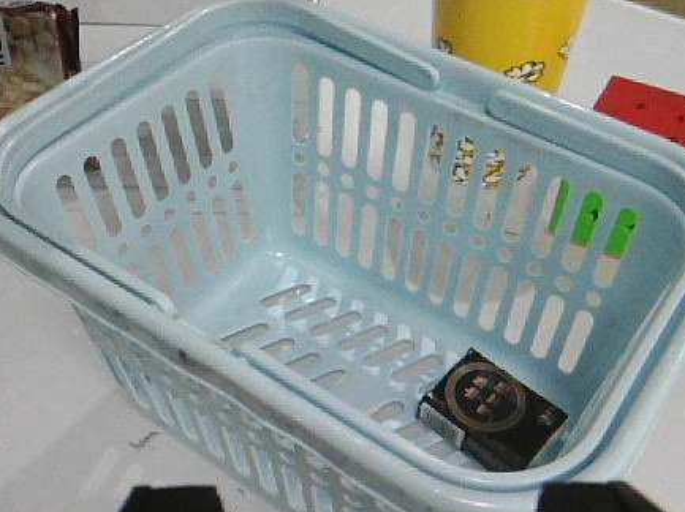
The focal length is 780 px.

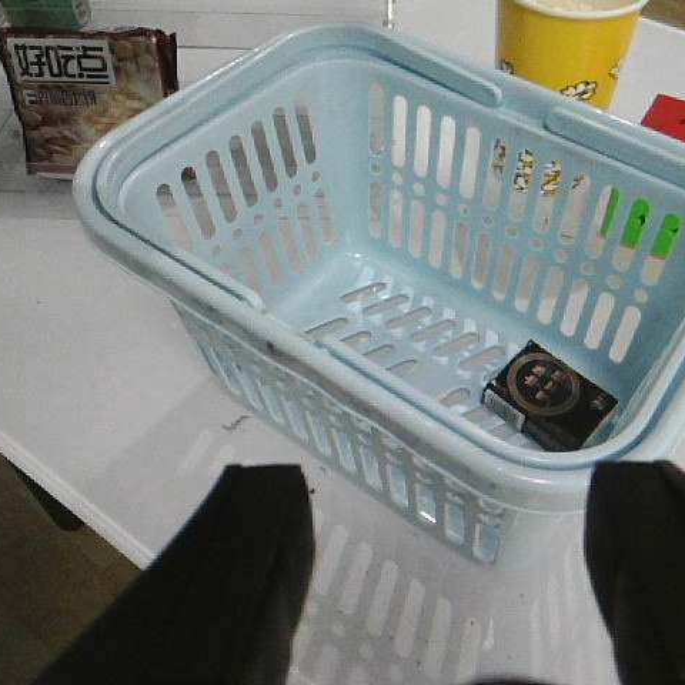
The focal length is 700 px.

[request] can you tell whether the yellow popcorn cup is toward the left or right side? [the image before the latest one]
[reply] right
